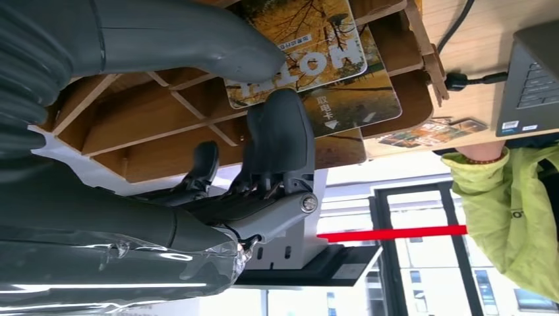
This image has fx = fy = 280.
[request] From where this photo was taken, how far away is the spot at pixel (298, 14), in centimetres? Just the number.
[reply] 12.7
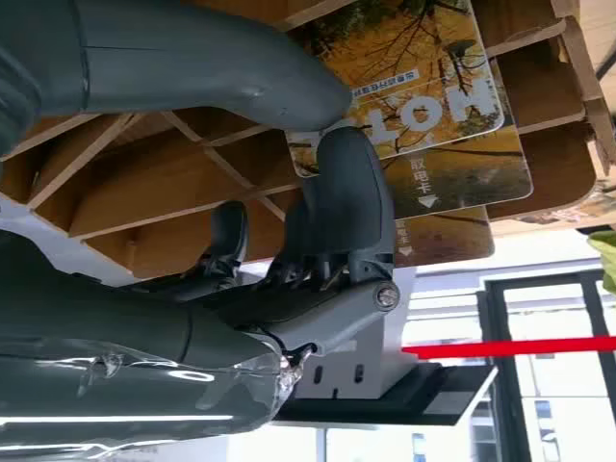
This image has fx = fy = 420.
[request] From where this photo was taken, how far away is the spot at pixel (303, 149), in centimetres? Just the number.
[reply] 13.9
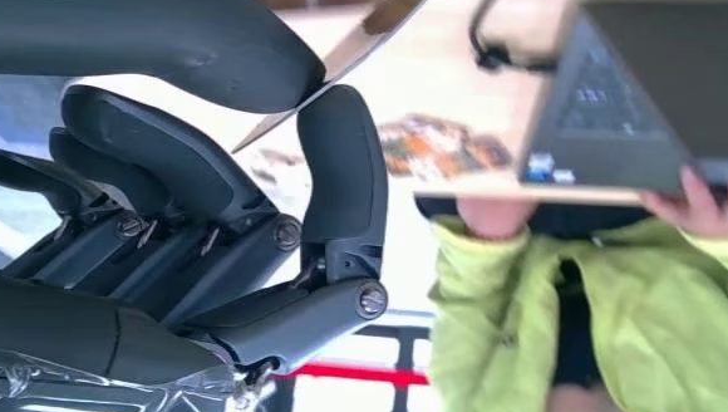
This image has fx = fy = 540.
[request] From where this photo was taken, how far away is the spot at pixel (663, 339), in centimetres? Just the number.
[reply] 72.3
